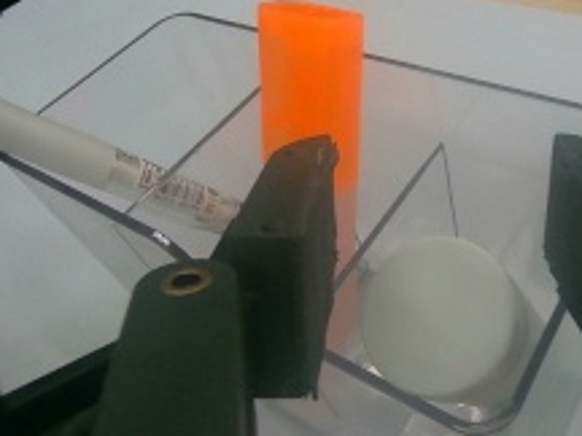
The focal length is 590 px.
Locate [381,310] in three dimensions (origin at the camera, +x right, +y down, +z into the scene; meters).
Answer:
(0.015, 0.015, 0.096)

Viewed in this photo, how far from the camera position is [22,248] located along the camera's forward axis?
283mm

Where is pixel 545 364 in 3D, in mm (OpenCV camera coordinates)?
(41, 24, 90)

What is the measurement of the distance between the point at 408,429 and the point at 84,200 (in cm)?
7.7

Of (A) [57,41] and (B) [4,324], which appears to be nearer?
(B) [4,324]

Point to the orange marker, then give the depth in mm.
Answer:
(311, 82), 113 mm

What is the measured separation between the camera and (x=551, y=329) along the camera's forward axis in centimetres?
8.5

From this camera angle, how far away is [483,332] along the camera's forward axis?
8.8 centimetres

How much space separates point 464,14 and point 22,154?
0.246 metres

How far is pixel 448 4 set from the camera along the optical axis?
31.7cm

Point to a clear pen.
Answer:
(20, 135)

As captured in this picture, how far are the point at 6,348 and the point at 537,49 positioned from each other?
10.41 inches

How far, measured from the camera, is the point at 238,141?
0.142 meters

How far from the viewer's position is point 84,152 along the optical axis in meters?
0.149

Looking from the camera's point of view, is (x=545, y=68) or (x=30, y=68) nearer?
(x=545, y=68)

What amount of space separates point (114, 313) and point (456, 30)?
21.4 centimetres

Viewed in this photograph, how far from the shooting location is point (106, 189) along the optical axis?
155mm

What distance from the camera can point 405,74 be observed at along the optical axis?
5.06 inches

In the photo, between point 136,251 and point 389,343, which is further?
point 136,251
